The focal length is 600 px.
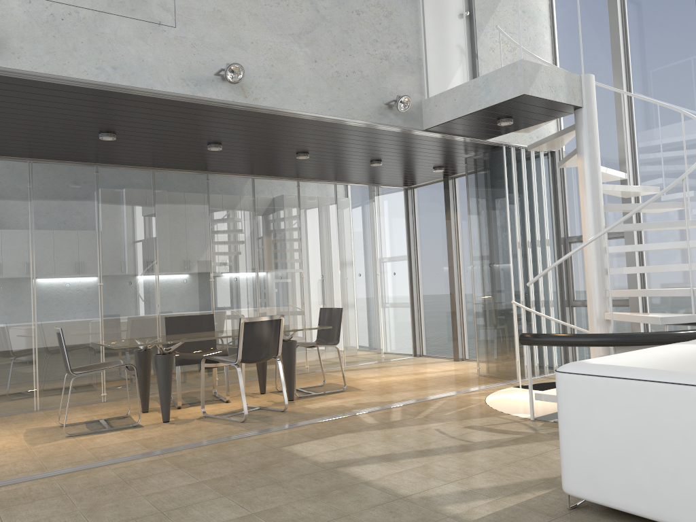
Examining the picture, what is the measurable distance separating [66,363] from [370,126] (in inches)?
137

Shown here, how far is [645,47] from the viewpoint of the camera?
654 centimetres

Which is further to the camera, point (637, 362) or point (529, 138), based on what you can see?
point (529, 138)

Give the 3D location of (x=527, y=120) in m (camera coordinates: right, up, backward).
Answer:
(1.76, 1.38, -5.93)

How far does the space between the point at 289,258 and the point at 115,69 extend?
4.21 meters

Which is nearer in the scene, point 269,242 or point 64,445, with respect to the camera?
point 64,445

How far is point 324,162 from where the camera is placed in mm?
7384

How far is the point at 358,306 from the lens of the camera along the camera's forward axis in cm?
890

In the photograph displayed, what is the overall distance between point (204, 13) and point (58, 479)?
358 centimetres

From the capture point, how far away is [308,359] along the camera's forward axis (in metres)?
8.32

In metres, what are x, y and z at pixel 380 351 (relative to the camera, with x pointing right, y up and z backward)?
(0.48, -1.36, -9.04)

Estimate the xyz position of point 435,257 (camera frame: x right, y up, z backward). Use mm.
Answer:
(1342, 57, -9262)

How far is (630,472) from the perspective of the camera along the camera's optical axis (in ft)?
8.65

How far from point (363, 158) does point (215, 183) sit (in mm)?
1939

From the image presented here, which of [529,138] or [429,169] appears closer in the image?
[529,138]

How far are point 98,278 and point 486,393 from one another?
14.5ft

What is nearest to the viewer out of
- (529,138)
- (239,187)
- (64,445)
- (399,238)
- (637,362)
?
(637,362)

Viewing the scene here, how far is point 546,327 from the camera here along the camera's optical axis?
7209 millimetres

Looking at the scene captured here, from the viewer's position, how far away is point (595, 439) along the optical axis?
2770mm

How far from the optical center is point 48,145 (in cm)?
597

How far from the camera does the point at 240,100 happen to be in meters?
4.94

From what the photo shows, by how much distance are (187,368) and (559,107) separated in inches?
201

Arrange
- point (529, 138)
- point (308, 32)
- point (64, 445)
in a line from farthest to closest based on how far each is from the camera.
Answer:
point (529, 138), point (308, 32), point (64, 445)
